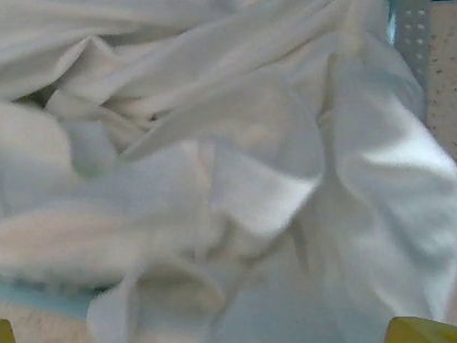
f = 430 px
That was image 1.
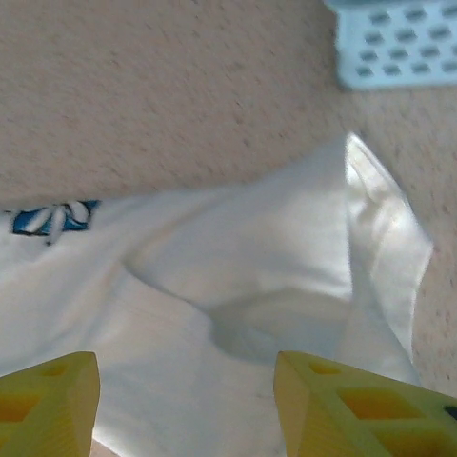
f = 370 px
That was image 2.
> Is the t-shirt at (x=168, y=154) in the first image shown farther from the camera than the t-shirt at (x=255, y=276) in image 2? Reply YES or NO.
NO
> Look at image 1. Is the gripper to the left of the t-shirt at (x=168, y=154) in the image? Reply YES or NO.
NO
